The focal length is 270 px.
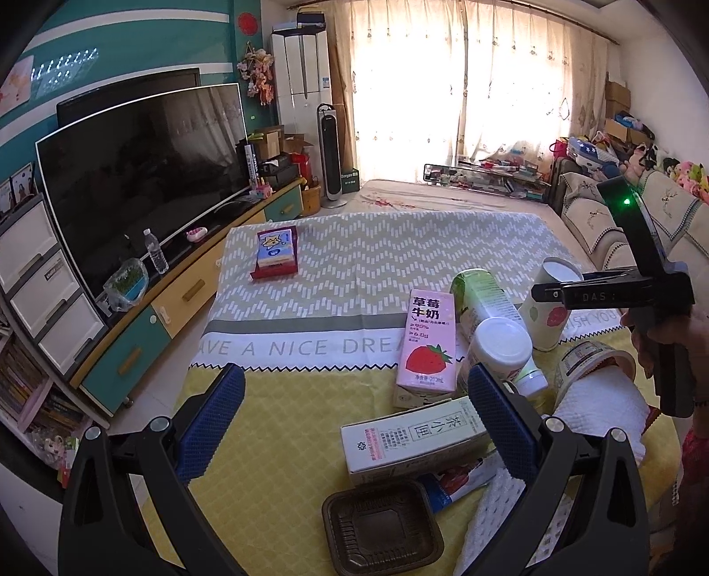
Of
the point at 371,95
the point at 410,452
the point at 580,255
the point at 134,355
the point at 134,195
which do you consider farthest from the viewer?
the point at 371,95

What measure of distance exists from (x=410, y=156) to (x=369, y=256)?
264.2 cm

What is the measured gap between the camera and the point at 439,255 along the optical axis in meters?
0.402

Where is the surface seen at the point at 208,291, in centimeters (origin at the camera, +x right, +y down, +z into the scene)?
(-76.7, -0.1, 131.1)

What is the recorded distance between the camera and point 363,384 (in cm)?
24.3

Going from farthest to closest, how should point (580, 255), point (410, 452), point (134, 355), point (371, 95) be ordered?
1. point (371, 95)
2. point (580, 255)
3. point (134, 355)
4. point (410, 452)

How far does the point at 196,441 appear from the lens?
64 millimetres

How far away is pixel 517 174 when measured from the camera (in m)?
2.038

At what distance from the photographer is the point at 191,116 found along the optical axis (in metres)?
1.180

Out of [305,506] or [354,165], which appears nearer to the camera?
[305,506]

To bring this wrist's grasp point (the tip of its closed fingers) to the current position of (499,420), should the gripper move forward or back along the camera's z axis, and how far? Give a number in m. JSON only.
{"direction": "back", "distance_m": 0.055}

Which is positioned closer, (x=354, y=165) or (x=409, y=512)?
(x=409, y=512)

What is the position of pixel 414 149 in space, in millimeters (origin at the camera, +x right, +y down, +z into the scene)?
(655, -1499, 2528)

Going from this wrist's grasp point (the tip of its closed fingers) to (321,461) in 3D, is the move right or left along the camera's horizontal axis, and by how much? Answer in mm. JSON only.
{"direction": "left", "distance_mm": 25}

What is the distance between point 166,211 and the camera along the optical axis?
4.061 ft

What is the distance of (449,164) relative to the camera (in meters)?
2.495

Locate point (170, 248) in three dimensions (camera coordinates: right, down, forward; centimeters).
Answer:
(-98.9, -23.8, 123.3)

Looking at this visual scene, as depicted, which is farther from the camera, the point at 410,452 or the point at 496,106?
the point at 496,106

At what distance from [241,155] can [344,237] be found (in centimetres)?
174.9

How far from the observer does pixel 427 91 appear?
82.57 inches

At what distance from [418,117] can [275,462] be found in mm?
2959

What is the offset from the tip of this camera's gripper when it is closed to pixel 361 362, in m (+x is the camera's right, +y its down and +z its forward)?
(0.009, 0.035, 0.133)

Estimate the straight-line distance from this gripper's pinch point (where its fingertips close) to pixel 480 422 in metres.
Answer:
0.089

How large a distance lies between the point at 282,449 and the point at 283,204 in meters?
1.914

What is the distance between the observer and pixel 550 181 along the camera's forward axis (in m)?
1.950

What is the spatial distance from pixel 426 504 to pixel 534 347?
0.684 ft

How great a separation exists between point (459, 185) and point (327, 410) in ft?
8.425
